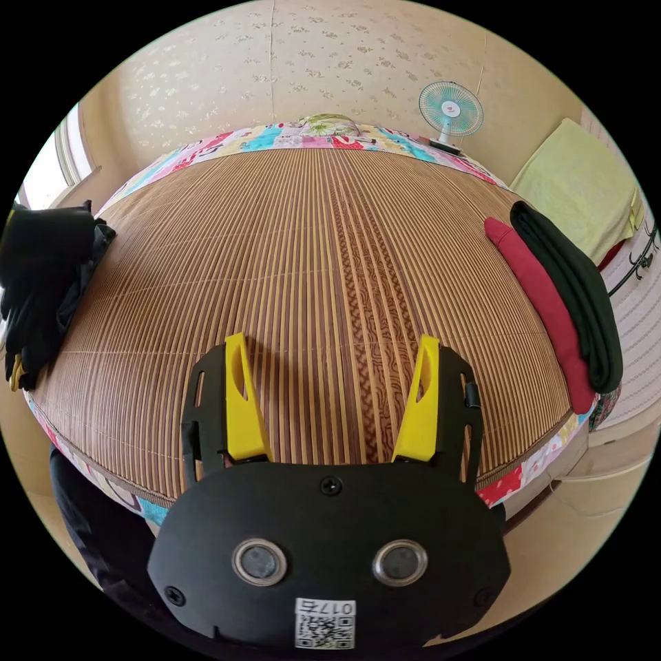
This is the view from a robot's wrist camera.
What distance is the surface at column 445, row 314 from the camera at? (Unit: centimetres) Round it. About 18cm.
Report the depth value at the surface at column 491, row 420. (Unit: centimetres) Round it. About 13cm.
What is the distance between the surface at column 445, row 314 and the surface at column 163, row 368, measured point to point? (Unit: centimetres) Round it. About 28cm.
Where along the depth axis is the surface at column 163, row 368, counting from the camera? (Unit: centimetres) Round it. About 14cm.
Looking at this photo, what's the depth of the surface at column 302, row 422? (Unit: centimetres) Round it. About 13cm.
